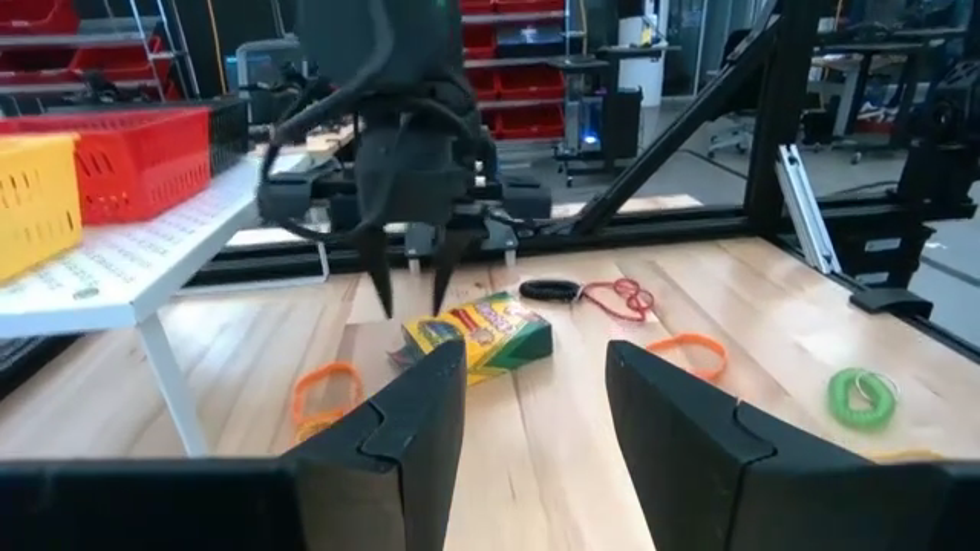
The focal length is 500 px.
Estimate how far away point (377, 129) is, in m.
0.269
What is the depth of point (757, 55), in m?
0.505
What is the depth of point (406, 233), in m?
0.599
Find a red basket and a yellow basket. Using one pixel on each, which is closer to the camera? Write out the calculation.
Red basket: at (144, 147), depth ~ 29.4 cm
Yellow basket: at (39, 184), depth ~ 24.1 cm
Comparison: 24.1 < 29.4
Closer to the camera: yellow basket
